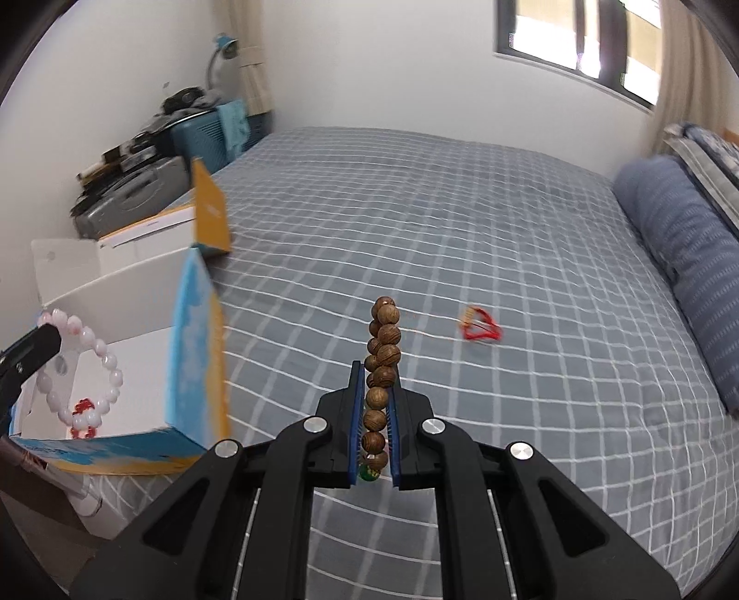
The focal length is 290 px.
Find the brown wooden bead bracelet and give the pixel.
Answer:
(381, 369)

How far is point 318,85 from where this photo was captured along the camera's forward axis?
952 mm

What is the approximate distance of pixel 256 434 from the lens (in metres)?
0.258

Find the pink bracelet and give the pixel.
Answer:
(88, 369)

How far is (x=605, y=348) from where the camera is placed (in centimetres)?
32.9

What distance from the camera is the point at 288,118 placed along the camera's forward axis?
43.12 inches

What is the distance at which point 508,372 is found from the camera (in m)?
0.314

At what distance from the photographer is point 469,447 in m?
0.064

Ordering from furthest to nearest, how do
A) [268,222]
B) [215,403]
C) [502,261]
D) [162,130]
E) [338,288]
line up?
[162,130] > [268,222] > [502,261] > [338,288] > [215,403]

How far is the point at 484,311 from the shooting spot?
1.290 ft

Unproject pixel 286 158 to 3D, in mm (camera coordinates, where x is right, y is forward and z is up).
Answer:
(-340, 927, 534)

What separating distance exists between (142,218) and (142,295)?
0.651 metres

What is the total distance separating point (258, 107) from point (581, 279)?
1331 mm

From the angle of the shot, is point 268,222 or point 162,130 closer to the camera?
point 268,222

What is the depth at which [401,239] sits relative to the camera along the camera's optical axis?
21.05 inches

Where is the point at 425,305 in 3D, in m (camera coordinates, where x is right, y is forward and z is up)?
(0.067, 0.402, -0.007)

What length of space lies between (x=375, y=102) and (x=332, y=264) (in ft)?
2.970

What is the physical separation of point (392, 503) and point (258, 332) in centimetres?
26.6

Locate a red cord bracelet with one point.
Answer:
(481, 326)
